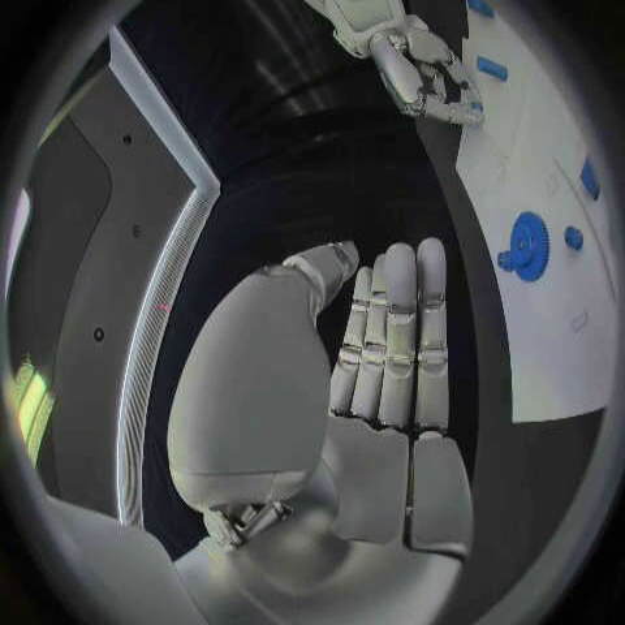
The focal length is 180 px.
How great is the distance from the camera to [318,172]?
36.83 inches

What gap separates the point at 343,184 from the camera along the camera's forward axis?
822 mm

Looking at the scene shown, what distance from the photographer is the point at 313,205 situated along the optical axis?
87.3 centimetres

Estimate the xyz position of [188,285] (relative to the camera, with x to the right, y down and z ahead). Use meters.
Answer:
(-0.973, -0.169, 1.154)

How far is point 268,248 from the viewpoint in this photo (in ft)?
3.003

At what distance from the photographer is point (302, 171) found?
39.63 inches

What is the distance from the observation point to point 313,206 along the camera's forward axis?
86.9cm

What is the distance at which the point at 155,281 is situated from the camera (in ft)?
3.714

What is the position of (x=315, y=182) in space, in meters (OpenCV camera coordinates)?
(0.010, -0.606, 0.918)

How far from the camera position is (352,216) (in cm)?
74.3

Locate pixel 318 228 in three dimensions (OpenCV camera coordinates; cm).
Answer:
(2.1, -32.5, 80.8)

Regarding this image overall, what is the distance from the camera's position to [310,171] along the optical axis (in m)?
0.972
